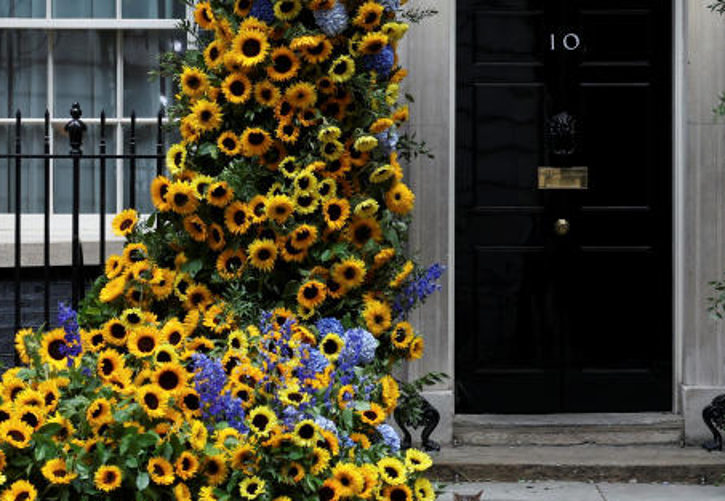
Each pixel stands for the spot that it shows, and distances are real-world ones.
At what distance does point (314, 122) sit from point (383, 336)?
1030mm

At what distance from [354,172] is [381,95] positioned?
369 millimetres

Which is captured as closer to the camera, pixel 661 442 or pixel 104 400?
pixel 104 400

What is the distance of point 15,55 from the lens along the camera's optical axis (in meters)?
9.63

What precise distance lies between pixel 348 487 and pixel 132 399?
0.95m

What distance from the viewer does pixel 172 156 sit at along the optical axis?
25.8 feet

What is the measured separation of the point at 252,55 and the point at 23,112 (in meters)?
2.45

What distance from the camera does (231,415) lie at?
711 centimetres

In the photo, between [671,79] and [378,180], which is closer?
[378,180]

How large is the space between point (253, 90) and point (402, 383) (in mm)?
1689

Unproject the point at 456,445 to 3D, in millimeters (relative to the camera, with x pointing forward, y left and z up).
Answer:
(9103, -496, -1020)

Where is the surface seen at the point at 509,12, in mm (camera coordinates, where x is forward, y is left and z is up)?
(9422, -808, 1310)

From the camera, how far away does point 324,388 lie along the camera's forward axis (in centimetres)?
727

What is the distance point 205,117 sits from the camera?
7.75m

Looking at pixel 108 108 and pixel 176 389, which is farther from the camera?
pixel 108 108

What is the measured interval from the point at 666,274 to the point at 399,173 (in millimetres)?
2240

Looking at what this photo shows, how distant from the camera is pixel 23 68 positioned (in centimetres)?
964

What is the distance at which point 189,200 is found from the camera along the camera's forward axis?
25.6ft

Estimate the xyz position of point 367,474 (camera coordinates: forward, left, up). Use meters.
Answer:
(7.11, -0.02, -0.91)

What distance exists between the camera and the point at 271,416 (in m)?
7.00

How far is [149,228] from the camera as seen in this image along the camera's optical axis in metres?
8.11
